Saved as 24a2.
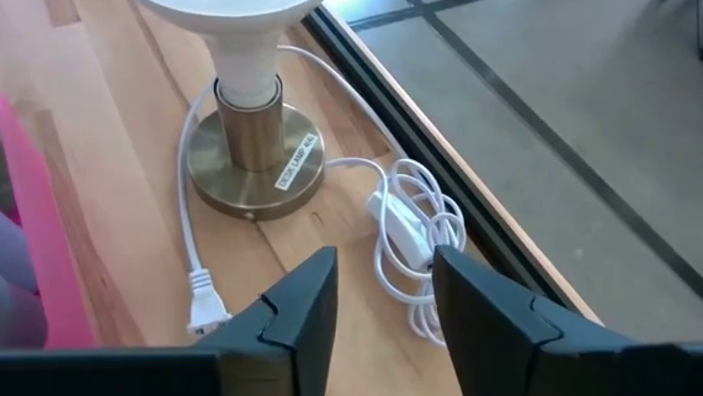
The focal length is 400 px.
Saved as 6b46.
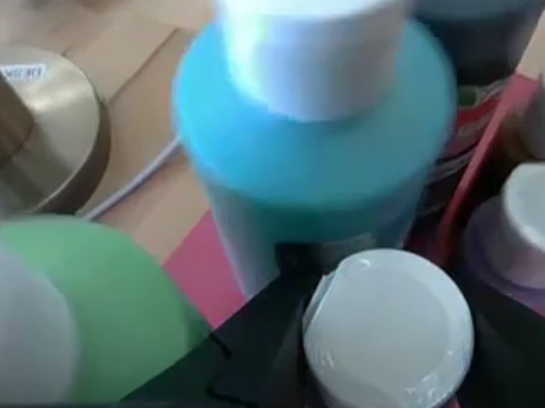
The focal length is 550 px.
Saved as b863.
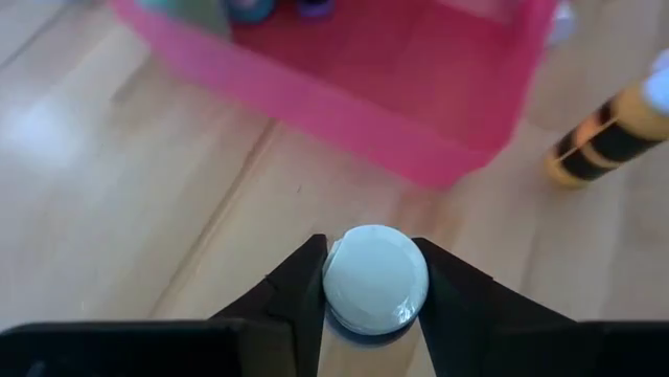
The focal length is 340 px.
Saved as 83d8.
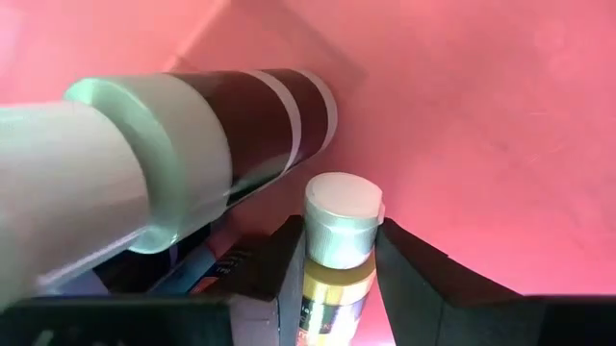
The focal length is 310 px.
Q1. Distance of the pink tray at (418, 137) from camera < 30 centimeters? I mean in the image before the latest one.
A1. Yes.

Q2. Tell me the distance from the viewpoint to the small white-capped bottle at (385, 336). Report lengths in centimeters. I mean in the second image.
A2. 8.7 centimeters.

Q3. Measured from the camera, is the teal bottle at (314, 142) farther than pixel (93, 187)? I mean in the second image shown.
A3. No.

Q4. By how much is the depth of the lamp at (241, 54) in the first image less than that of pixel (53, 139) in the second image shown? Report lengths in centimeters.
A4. 5.0 centimeters.

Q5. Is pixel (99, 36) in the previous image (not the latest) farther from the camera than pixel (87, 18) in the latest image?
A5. Yes.

